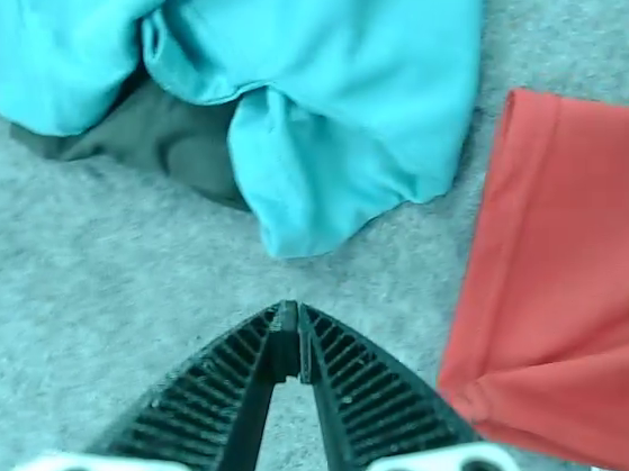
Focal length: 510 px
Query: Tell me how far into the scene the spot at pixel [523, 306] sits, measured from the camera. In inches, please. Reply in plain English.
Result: From where the picture was taken, the spot at pixel [523, 306] is about 7.8in away.
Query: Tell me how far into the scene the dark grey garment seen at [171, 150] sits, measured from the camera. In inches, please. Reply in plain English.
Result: From where the picture was taken, the dark grey garment seen at [171, 150] is about 7.9in away.
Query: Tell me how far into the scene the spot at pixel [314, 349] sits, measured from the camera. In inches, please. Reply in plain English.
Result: From where the picture was taken, the spot at pixel [314, 349] is about 4.3in away.
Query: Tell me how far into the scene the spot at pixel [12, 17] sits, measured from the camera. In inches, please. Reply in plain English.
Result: From where the picture was taken, the spot at pixel [12, 17] is about 7.3in away.
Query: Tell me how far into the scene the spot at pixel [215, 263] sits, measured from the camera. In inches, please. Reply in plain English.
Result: From where the picture was taken, the spot at pixel [215, 263] is about 8.8in away.
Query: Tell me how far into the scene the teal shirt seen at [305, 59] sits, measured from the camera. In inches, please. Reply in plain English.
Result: From where the picture was taken, the teal shirt seen at [305, 59] is about 6.6in away.
